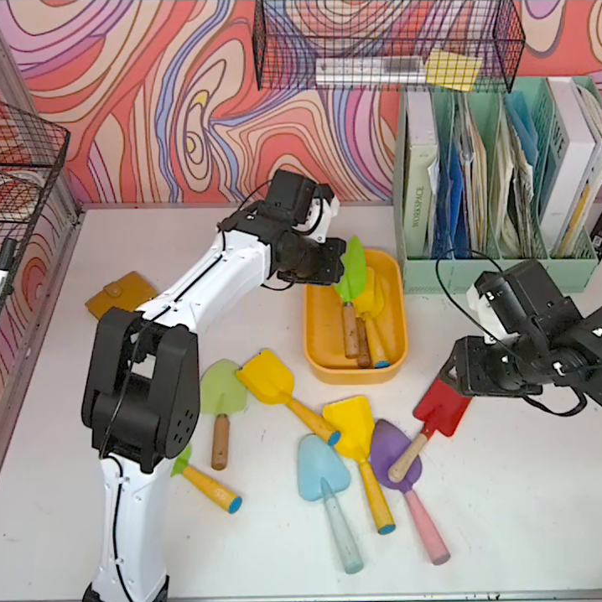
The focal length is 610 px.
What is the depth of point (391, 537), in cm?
82.8
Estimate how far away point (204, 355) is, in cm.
100.9
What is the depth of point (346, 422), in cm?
92.4
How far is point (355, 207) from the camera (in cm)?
125.3
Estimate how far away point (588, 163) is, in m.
0.972
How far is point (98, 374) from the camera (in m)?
0.558
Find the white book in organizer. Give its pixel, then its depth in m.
(583, 172), 0.986 m
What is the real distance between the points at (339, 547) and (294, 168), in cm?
69.0
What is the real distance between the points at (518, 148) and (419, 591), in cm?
67.1
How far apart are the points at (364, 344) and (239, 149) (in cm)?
45.0
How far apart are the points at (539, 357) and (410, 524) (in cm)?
38.0
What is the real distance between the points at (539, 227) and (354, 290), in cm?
36.0
